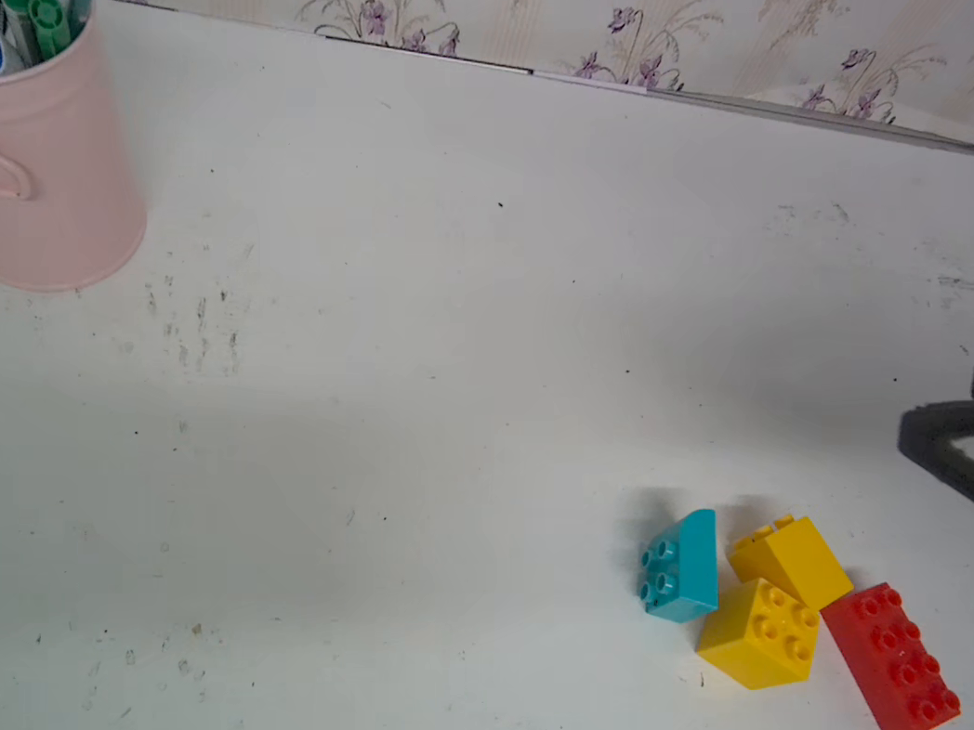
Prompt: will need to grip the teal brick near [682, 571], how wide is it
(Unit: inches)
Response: 1.4 in or so.

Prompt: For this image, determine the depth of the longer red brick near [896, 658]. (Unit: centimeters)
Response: The camera is 31.5 cm from the longer red brick near [896, 658].

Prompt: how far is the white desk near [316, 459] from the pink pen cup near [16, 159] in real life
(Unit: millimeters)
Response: They're about 177 mm apart.

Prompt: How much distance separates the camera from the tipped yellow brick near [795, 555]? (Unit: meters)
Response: The depth is 0.314 m.

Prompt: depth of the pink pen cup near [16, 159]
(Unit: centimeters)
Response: Roughly 26.2 cm from the viewpoint.

